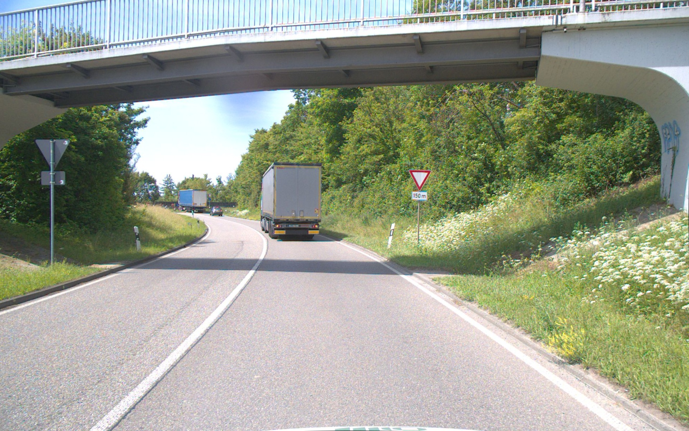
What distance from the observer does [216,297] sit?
1069 centimetres

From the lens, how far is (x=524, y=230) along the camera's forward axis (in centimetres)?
1673

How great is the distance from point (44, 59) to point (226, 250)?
11.1 m

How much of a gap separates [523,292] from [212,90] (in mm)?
10952

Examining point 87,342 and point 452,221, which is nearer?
point 87,342

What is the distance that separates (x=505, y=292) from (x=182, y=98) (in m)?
11.3

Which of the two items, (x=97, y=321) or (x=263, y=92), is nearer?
(x=97, y=321)

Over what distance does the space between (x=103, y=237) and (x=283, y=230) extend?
8.69m

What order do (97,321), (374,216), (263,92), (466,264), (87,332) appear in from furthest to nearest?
1. (374,216)
2. (263,92)
3. (466,264)
4. (97,321)
5. (87,332)

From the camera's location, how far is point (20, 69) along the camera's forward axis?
15293 millimetres

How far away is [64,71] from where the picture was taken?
51.1 feet

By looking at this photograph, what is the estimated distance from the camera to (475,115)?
2451 centimetres

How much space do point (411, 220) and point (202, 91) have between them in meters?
15.7

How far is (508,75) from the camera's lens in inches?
579

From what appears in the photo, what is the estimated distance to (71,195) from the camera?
23.4 meters

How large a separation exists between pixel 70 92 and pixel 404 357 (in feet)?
44.1

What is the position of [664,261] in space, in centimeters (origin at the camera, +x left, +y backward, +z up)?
(-425, -784, -64)

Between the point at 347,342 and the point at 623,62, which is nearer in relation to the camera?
the point at 347,342

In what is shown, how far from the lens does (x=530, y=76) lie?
14538 mm

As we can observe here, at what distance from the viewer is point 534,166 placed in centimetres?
2290

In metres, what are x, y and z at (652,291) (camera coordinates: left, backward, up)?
(-3.95, -7.56, -0.99)

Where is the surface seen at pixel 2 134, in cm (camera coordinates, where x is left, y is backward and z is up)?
(1111, -1850, 235)

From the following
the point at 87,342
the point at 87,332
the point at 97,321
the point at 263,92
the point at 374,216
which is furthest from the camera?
the point at 374,216
